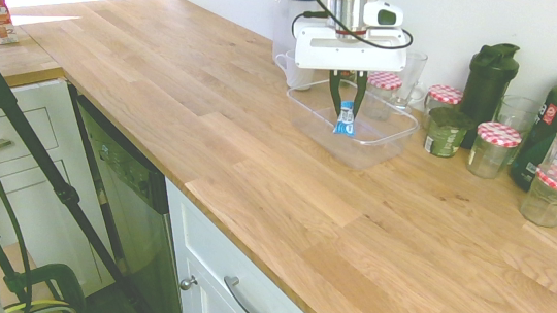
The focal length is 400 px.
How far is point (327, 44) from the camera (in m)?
0.704
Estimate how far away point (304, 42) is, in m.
0.706
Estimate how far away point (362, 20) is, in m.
0.650
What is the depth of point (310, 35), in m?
0.698
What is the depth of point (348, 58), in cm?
70.7
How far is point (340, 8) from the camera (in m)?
0.647
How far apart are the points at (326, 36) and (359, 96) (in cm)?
12.4
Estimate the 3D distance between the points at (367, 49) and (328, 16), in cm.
8.7
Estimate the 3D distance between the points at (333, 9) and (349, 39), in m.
0.059
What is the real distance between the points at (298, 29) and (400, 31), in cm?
17.7
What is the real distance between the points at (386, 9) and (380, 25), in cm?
2.4
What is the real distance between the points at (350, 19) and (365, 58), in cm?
7.8
